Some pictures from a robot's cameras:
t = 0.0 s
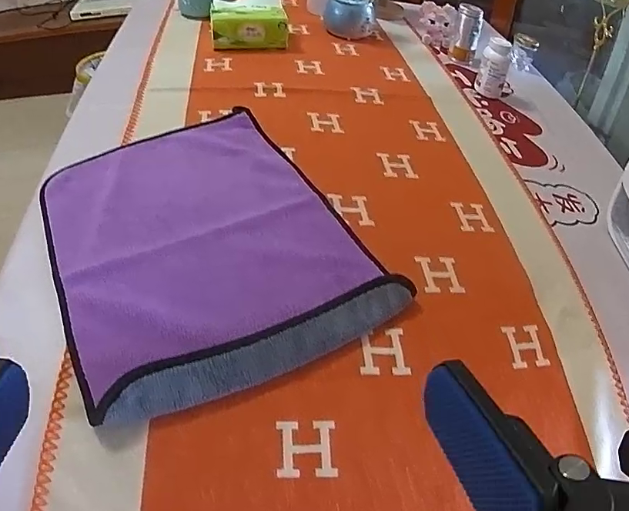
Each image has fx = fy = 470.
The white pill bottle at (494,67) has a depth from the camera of 722 mm.
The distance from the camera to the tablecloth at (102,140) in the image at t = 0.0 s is 556 mm.
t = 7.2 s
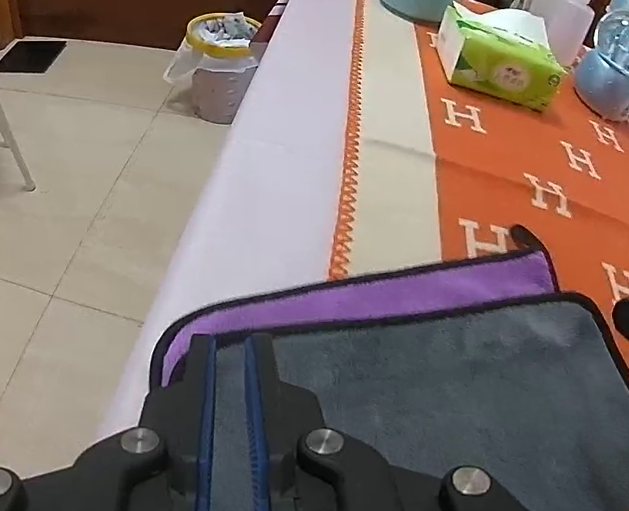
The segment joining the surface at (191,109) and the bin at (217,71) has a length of 246 mm.
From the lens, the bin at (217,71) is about 1372 mm away.
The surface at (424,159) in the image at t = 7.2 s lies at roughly 392 mm from the camera.
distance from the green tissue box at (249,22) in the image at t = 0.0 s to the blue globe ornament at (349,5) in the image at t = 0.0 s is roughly 209 mm
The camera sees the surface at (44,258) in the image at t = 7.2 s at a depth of 1094 mm.
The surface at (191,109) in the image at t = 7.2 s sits 1568 mm from the camera.
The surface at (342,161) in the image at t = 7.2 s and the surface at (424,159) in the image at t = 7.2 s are 76 mm apart.
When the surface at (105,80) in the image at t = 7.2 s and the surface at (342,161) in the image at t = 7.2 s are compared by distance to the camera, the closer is the surface at (342,161) in the image at t = 7.2 s.
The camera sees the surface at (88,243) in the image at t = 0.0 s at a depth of 432 mm.
